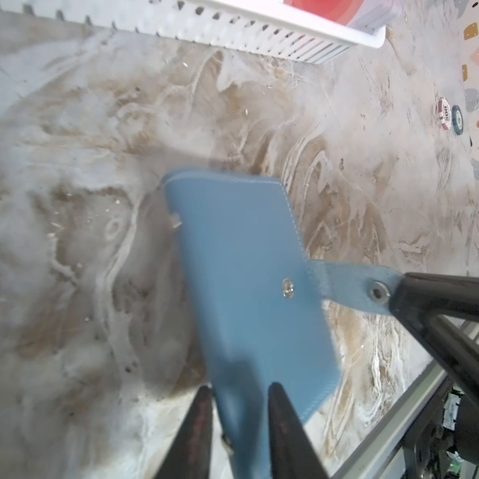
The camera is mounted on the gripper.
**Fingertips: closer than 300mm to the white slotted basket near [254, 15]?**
yes

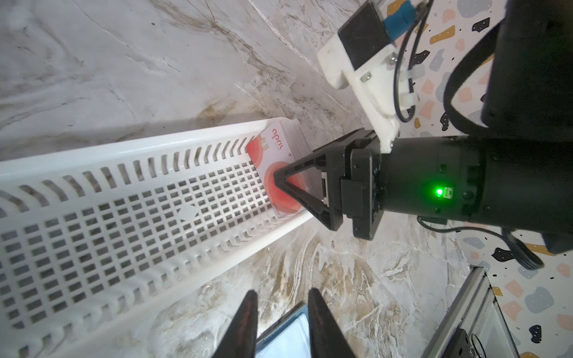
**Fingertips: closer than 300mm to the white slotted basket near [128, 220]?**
yes

